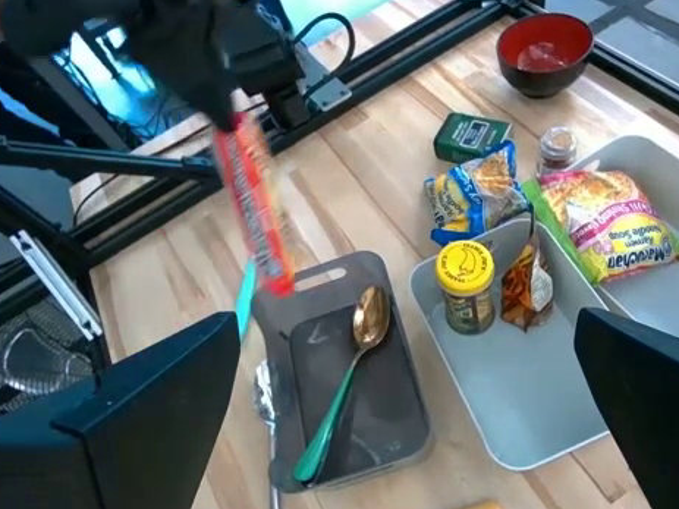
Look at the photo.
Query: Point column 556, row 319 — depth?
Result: Around 17.8 inches.
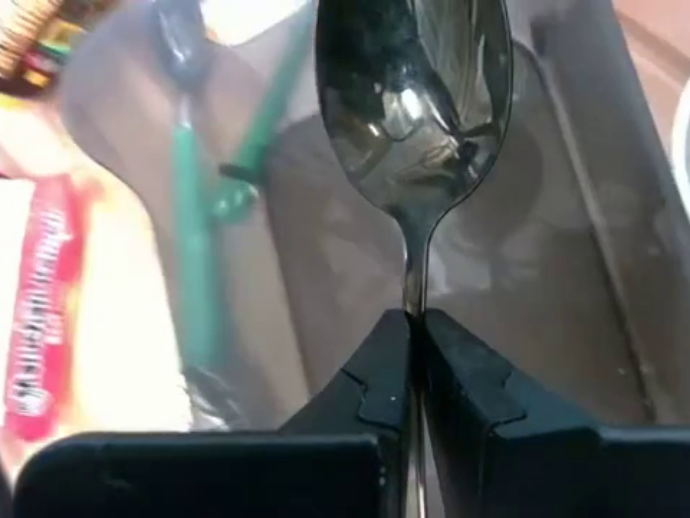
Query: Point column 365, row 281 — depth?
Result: Around 7.2 inches.
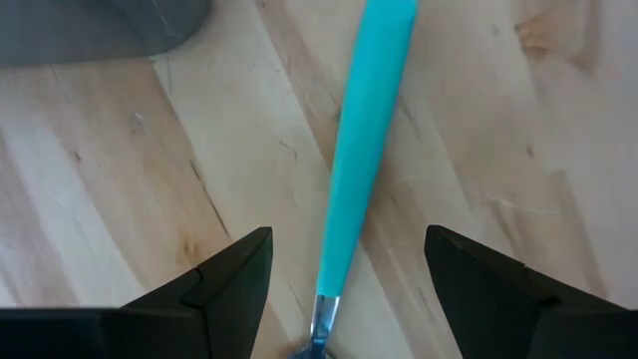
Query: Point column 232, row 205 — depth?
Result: Around 4.8 inches.
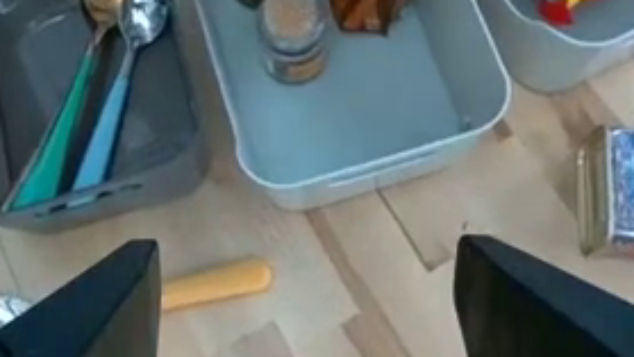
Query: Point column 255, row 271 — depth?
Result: Around 16.3 inches.
